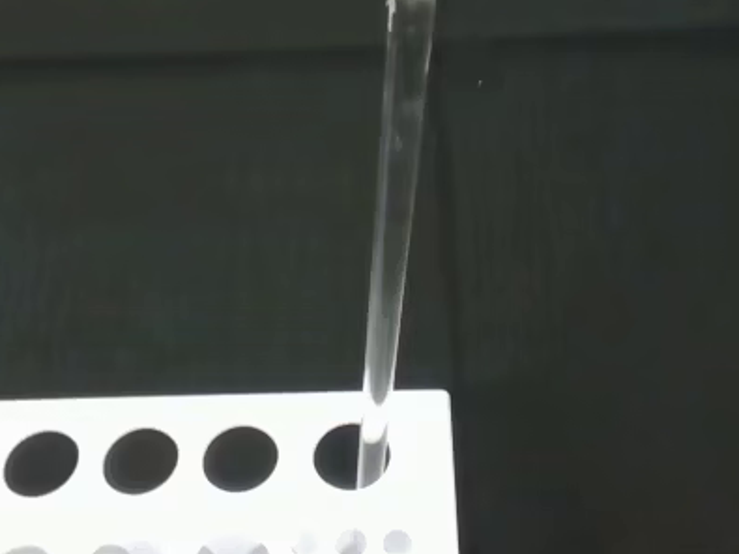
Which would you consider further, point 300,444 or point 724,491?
point 724,491

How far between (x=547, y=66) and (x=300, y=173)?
130 mm

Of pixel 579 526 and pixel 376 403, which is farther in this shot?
pixel 579 526

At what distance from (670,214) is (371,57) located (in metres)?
0.160

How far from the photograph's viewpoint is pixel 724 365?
436mm

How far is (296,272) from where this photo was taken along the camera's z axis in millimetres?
470

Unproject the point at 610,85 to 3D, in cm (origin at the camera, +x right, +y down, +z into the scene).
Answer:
(11.0, -8.8, 52.6)

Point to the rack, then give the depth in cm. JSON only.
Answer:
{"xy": [105, 539], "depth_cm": 31.0}

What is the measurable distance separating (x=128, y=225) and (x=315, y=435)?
19.6 centimetres

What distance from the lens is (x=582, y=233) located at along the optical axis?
1.562 feet

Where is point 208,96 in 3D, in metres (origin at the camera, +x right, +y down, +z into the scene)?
(-0.075, -0.085, 0.531)

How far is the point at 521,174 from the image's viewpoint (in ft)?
1.627

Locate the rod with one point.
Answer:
(393, 203)

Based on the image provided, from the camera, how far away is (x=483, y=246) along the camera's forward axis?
47.4cm

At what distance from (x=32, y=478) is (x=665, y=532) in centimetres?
21.1

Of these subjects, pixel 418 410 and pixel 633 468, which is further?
pixel 633 468

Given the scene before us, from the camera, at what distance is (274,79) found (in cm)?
53.7

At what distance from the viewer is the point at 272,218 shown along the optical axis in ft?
1.596

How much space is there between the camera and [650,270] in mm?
464
